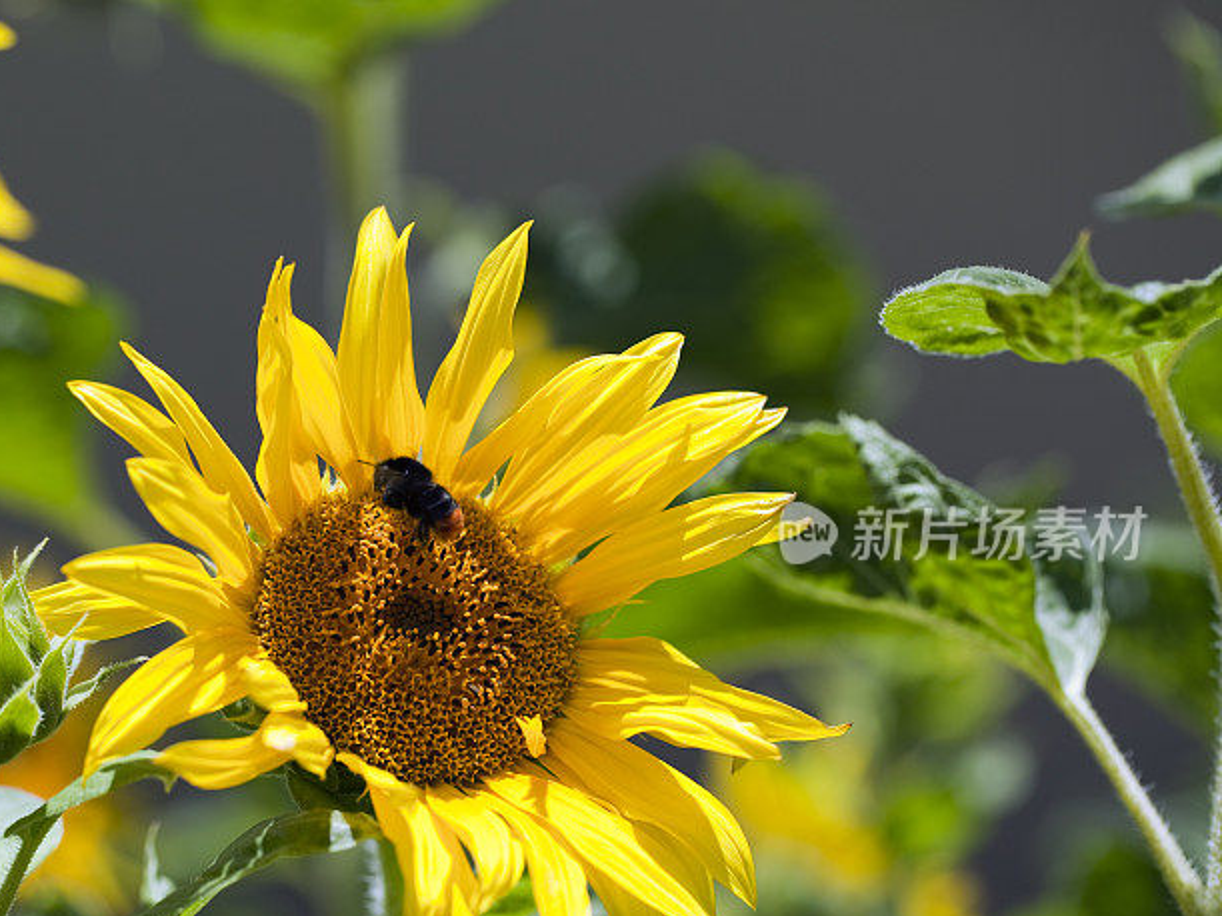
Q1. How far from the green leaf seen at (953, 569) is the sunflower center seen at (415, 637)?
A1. 0.102 metres

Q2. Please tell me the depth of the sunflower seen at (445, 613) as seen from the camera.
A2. 0.376 metres

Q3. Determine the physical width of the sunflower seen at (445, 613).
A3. 0.121 metres

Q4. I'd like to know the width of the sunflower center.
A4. 0.050 metres

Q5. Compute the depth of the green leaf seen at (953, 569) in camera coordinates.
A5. 0.418 metres

